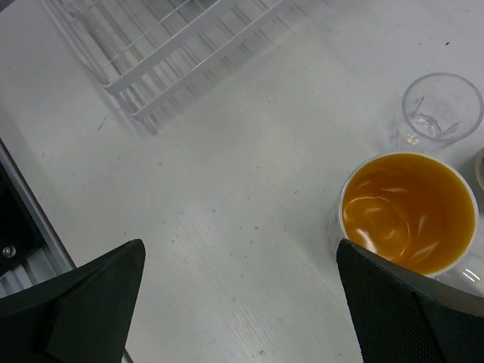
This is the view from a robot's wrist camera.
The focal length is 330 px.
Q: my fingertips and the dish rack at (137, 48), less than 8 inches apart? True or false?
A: false
